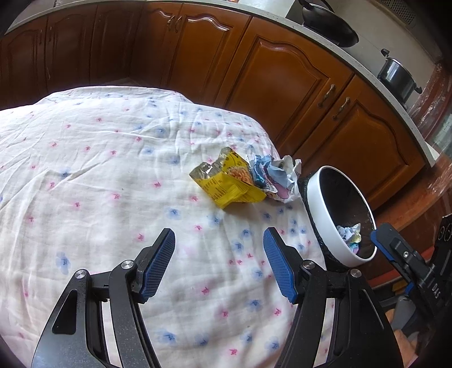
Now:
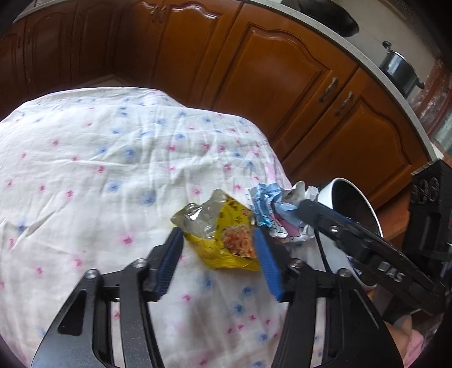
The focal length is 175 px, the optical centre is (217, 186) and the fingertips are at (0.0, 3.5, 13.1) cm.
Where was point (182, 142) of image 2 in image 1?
[200, 127]
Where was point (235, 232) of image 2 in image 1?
[237, 171]
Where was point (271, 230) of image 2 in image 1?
[264, 187]
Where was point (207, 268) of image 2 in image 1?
[216, 209]
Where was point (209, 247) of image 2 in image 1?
[218, 181]
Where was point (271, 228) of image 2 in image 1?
[264, 184]
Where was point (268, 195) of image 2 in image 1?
[263, 164]
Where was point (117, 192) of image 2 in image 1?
[151, 154]
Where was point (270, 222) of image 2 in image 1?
[263, 179]
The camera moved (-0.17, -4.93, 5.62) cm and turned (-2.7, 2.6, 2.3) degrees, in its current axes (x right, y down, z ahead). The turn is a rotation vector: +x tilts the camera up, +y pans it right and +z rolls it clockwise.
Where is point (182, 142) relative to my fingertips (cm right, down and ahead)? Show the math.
Same point in image 1: (200, 127)
Lens distortion: small
Without the rotation = (200, 127) rotated by (2.7, -2.6, -2.3) degrees = (189, 118)
Parallax in y = 118 - 142 = -24 px
Pixels from centre = 118 - 186 = -68 px
Depth = (focal length * move down - pixels from centre * move ahead) / parallax = (175 * (-4.93) - (-68) * 5.62) / (-24) = (-862.75 - (-382.16)) / (-24) = -480.59 / (-24) = 20.0 cm
Right of the camera ~ -4.1 cm
Down from the camera ~ -5.2 cm
From the fingertips = (right, down, depth) - fingertips = (-4.1, -5.2, 20.0) - (0.0, 3.5, 13.1) = (-4.1, -8.7, 6.9) cm
Would closing now pinch that exact spot? no
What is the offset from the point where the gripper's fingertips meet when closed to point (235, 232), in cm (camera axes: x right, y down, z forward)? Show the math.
Same point in image 1: (237, 171)
Lens distortion: small
Without the rotation = (237, 171) rotated by (2.7, -2.6, -2.3) degrees = (228, 162)
Parallax in y = 162 - 232 = -70 px
Pixels from centre = 162 - 186 = -24 px
Depth = (focal length * move down - pixels from centre * move ahead) / parallax = (175 * (-4.93) - (-24) * 5.62) / (-70) = (-862.75 - (-134.88)) / (-70) = -727.87 / (-70) = 10.4 cm
Right of the camera ~ 1.1 cm
Down from the camera ~ 2.9 cm
From the fingertips = (right, down, depth) - fingertips = (1.1, 2.9, 10.4) - (0.0, 3.5, 13.1) = (1.1, -0.6, -2.7) cm
Would closing now pinch that exact spot? maybe
